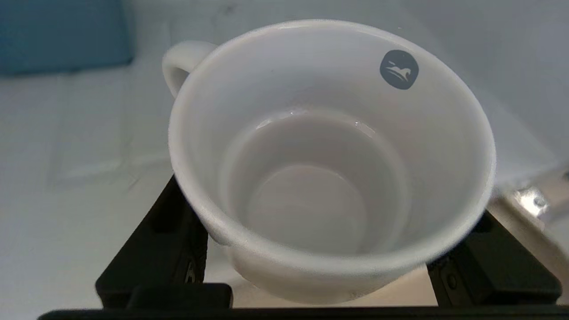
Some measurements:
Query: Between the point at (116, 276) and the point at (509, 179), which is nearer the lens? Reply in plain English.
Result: Looking at the point at (509, 179) and the point at (116, 276), what sits nearer the lens is the point at (116, 276).
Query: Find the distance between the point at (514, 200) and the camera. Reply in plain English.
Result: The point at (514, 200) lies at roughly 6.8 inches from the camera.
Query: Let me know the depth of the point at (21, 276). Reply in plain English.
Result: Looking through the camera, the point at (21, 276) is about 4.8 inches away.
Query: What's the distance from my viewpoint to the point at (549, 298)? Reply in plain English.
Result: From the lens, the point at (549, 298) is about 2.4 inches away.
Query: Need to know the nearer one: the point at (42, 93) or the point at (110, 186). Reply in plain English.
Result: Comparing the point at (42, 93) with the point at (110, 186), the nearer to the camera is the point at (110, 186).
